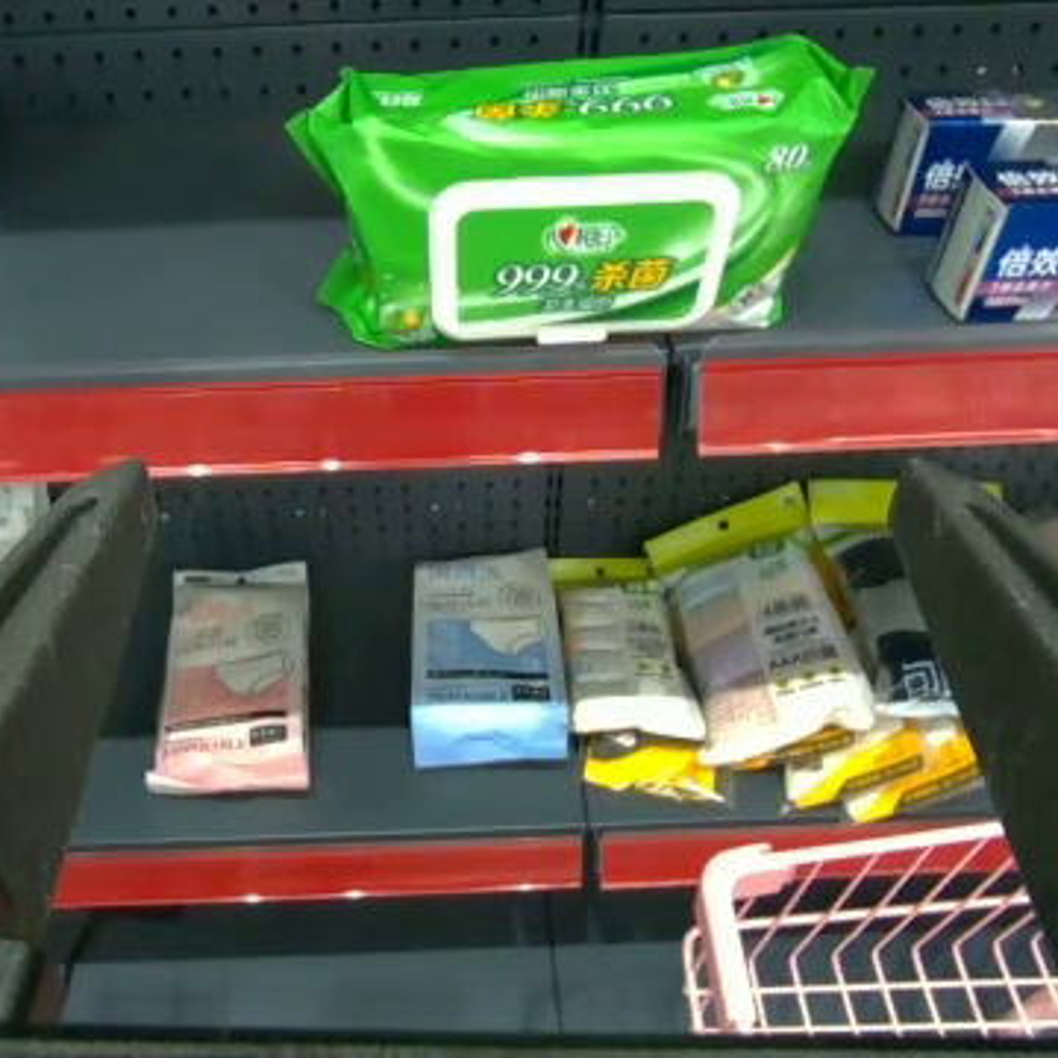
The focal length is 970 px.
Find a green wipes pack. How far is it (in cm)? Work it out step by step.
Location: (580, 195)
Opposite edges: (351, 214), (820, 179)
Span in the image = sqrt((820 - 351)**2 + (214 - 179)**2) = 470 px
Real span ~ 16.7 cm
Distance = focal length * real span / span in the image = 970 * 16.7 / 470 = 34.5 cm
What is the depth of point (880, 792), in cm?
65.0
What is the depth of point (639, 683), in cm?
71.0
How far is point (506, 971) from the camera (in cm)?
98.0
